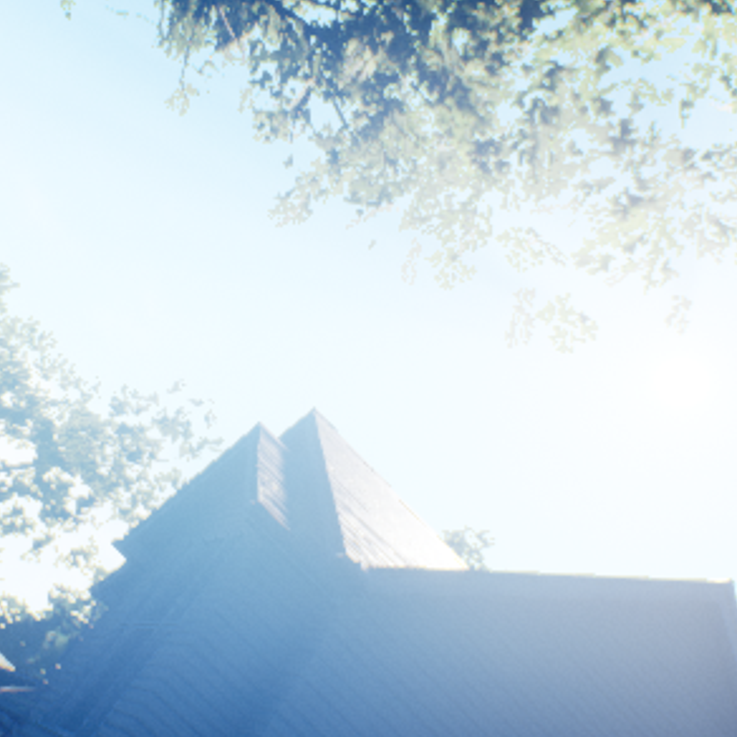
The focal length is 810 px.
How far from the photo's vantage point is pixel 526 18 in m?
8.06

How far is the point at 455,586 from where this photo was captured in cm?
1075

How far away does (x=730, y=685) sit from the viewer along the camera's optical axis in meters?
13.8

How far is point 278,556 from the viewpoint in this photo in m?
10.4

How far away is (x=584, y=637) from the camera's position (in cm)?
1238

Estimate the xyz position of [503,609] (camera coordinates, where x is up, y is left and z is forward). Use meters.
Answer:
(-3.36, -1.77, 11.65)

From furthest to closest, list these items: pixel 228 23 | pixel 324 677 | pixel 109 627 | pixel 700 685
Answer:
pixel 700 685 → pixel 109 627 → pixel 228 23 → pixel 324 677

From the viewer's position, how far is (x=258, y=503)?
31.6ft

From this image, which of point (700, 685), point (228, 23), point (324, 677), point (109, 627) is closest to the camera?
point (324, 677)

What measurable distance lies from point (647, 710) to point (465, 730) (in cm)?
347

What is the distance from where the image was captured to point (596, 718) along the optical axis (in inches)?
477

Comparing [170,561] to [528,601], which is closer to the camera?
[528,601]

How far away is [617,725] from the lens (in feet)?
40.3

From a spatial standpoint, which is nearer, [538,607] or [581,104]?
[581,104]

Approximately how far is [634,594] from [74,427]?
2944 centimetres

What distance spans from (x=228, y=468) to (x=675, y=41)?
890 cm

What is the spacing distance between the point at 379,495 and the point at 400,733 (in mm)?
5812

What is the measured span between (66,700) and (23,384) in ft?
77.5

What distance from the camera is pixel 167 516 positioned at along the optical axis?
43.9ft

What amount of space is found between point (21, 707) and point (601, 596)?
9.29 metres

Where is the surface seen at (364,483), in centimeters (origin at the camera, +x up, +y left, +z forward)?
(-215, 19, 1521)

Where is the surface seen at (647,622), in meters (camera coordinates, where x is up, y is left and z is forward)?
(-3.91, -4.15, 13.22)
